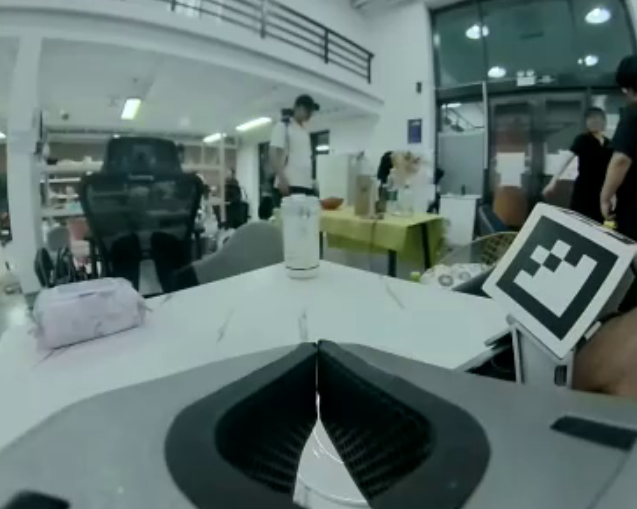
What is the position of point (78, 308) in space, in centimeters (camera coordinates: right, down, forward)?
(-33.9, 8.9, 30.2)

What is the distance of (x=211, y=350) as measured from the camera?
1.149 feet

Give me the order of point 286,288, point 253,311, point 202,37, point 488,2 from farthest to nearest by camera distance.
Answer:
point 488,2 → point 202,37 → point 286,288 → point 253,311

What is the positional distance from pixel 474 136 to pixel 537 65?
1.706 metres

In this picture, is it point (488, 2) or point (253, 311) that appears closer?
point (253, 311)

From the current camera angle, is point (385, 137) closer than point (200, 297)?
No

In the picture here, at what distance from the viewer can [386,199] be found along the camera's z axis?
2023 millimetres

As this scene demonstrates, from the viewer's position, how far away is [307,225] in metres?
0.584

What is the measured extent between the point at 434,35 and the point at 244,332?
6282mm

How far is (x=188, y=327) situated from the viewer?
0.401 metres

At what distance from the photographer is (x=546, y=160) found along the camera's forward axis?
11.368ft

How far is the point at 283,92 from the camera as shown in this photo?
377.7 centimetres

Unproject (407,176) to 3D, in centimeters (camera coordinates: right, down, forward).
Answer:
(172.5, -146.1, 479.0)

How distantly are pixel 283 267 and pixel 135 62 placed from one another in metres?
3.552

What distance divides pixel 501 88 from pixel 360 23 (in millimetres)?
3297

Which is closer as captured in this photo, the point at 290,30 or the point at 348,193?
the point at 290,30

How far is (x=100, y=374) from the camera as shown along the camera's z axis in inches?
10.46

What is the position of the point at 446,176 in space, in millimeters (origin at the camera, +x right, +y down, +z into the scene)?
(2476, -1444, 4680)

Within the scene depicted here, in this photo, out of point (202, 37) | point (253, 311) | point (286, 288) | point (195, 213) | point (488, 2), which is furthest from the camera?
point (488, 2)

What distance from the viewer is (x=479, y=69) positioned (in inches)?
145.92

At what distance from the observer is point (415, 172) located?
15.421 feet

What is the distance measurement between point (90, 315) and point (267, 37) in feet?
14.217

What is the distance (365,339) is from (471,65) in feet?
18.563
